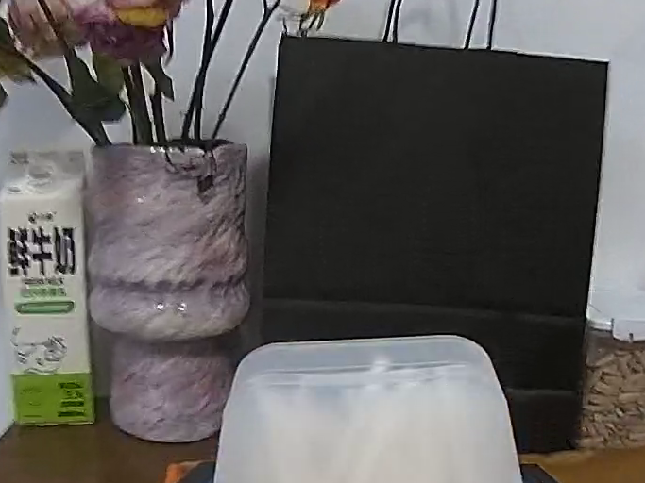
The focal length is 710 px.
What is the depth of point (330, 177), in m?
0.521
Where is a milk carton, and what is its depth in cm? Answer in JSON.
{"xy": [43, 186], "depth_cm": 52.8}
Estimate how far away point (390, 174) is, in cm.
52.3
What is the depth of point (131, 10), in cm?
38.8
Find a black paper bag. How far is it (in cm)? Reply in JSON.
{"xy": [432, 182], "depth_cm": 52.5}
